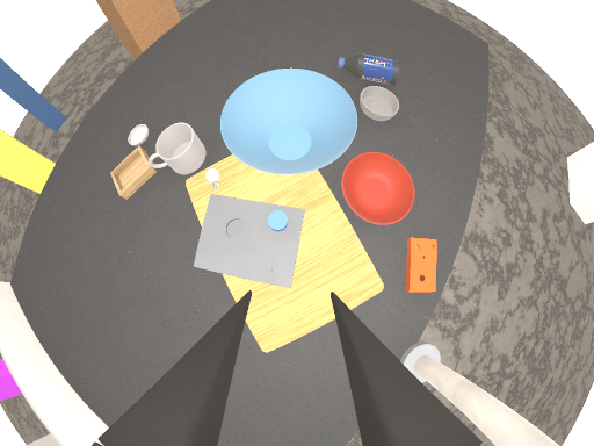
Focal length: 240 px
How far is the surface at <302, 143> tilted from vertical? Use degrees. 90°
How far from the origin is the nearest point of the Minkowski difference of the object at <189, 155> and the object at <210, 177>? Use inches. 1.3 in
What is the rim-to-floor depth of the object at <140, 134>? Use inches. 0.3 in
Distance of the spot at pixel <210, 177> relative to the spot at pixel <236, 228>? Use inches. 4.6 in
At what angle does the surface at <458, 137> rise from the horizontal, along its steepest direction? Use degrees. 0°
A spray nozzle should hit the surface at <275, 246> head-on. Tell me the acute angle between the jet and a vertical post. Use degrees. 0°
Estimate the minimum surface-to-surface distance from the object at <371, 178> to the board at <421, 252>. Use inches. 1.8 in
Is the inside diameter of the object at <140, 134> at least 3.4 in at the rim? No
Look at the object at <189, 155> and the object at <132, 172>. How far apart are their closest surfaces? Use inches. 0.3 in
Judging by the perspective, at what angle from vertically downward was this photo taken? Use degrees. 13°
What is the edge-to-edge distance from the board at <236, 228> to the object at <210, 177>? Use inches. 0.4 in
